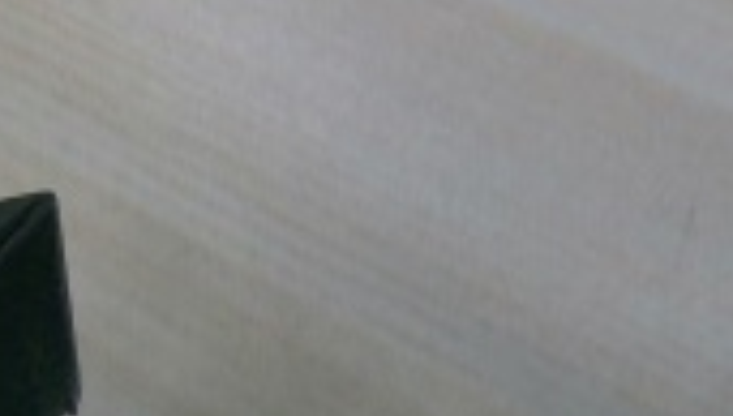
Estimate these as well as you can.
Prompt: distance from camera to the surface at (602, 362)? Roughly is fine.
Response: around 11 centimetres

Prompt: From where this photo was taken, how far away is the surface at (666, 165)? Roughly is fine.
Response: around 12 centimetres

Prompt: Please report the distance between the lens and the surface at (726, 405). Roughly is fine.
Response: around 11 centimetres

